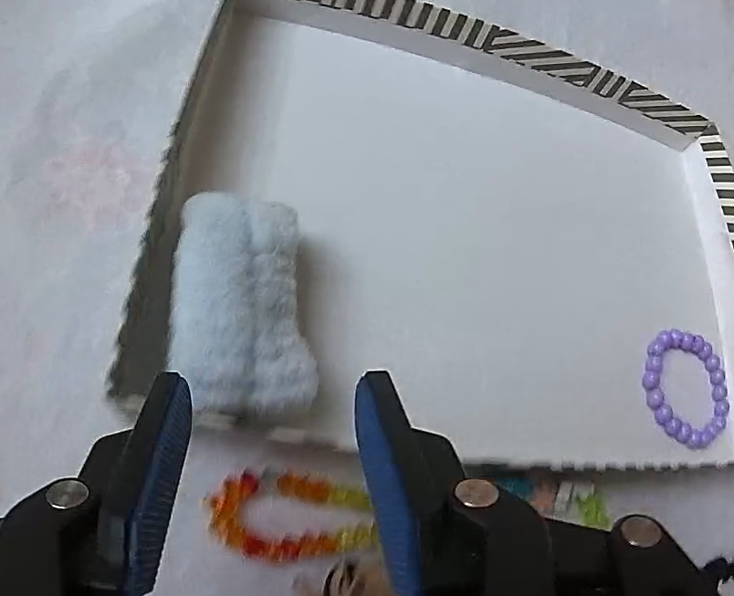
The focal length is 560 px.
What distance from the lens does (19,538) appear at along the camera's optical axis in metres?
0.06

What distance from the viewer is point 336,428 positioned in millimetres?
207

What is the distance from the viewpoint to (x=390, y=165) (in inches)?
10.27

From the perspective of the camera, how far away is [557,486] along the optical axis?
0.22 m

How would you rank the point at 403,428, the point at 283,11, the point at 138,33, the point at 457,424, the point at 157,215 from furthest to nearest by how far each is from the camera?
the point at 283,11 → the point at 138,33 → the point at 457,424 → the point at 157,215 → the point at 403,428

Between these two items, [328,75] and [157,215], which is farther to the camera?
[328,75]

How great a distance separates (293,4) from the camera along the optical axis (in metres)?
0.27

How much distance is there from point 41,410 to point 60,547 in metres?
0.13

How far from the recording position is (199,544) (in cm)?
17.7

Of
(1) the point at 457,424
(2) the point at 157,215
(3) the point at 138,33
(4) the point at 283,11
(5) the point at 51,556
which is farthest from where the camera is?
(4) the point at 283,11

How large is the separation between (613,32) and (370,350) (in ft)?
1.00

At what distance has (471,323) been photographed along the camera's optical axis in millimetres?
242

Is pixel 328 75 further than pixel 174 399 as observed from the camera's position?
Yes

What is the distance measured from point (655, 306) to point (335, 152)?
0.632 ft

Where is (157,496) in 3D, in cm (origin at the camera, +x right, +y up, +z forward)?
(-3.3, -3.3, 8.4)

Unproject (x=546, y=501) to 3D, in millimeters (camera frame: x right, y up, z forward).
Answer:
(77, -85, 217)

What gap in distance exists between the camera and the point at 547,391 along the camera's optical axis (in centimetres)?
24.1

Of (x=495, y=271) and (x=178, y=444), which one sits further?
(x=495, y=271)

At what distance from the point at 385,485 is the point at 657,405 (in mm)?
215

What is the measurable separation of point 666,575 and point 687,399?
0.792 ft

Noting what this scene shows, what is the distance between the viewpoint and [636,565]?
68mm

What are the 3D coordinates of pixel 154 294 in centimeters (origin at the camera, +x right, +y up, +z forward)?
(-7.2, 0.1, 18.3)

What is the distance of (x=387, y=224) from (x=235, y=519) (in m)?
0.14
